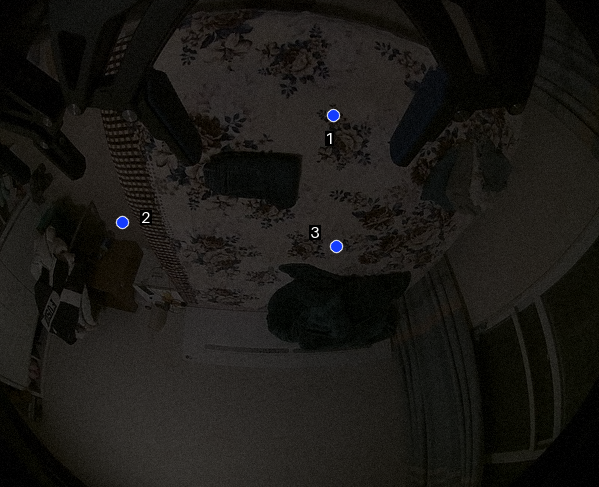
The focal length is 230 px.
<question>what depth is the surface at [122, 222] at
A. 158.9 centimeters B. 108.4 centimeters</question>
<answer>A</answer>
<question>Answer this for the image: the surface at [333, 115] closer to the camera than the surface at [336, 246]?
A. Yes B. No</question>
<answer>A</answer>
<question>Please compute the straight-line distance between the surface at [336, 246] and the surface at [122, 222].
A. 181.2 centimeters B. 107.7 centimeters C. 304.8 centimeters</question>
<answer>A</answer>
